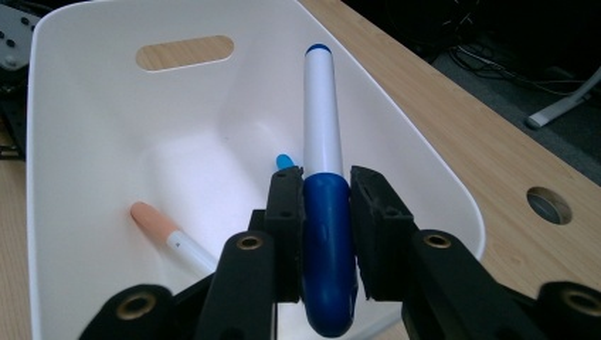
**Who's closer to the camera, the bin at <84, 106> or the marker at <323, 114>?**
Closer: the marker

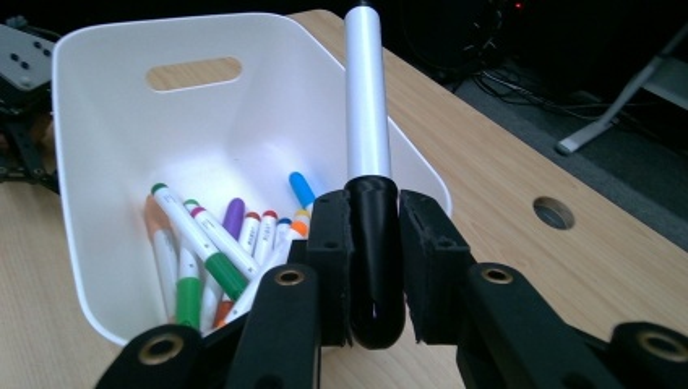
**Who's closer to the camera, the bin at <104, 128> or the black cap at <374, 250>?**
Closer: the black cap

